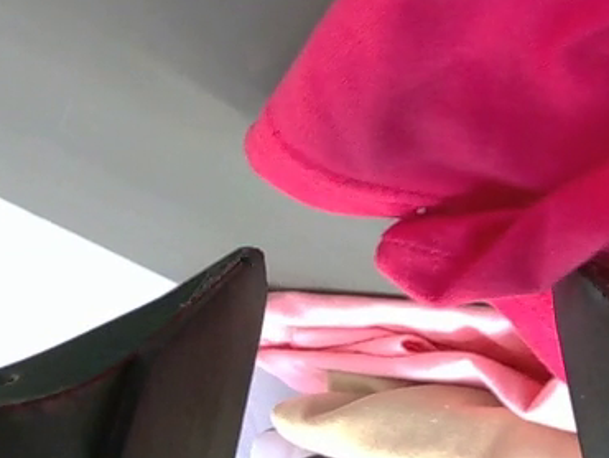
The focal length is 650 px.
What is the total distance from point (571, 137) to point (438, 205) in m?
0.036

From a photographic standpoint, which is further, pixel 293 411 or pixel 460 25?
pixel 293 411

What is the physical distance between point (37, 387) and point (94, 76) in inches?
4.82

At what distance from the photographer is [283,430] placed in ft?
0.909

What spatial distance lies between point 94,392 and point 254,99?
0.095 meters

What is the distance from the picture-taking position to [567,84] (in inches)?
3.86

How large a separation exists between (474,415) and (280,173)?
0.459 feet

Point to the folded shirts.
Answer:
[428, 424]

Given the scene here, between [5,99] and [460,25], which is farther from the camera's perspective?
[5,99]

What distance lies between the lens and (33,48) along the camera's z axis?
179mm

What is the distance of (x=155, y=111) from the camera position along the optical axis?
0.602 ft

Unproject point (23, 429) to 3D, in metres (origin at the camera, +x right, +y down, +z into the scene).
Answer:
(-0.025, 0.018, 0.064)

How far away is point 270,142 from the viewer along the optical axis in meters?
0.137

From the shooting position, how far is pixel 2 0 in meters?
0.163

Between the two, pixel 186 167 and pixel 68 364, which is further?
pixel 186 167

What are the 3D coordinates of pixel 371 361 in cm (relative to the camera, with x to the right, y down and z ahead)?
(2.8, 5.4, 26.6)

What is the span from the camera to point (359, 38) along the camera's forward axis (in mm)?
102

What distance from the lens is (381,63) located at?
0.340ft
